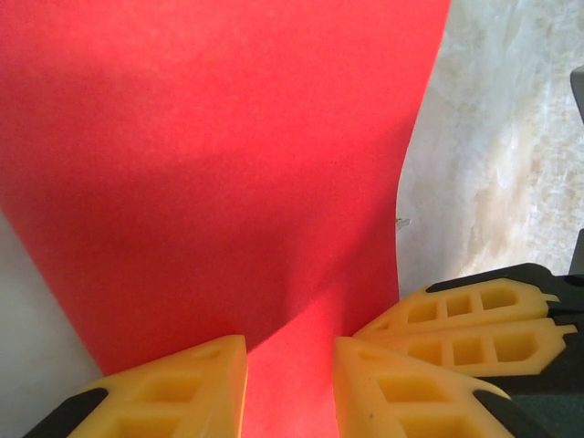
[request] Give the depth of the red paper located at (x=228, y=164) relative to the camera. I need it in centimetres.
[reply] 8.1 cm
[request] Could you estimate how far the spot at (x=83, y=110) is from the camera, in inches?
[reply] 2.3 in
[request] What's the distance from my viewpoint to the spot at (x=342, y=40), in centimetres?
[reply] 10.0 cm
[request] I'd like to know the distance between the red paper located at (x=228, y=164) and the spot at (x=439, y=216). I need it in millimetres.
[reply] 114 mm
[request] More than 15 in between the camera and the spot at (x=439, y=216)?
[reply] No
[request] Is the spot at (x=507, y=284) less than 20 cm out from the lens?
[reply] Yes
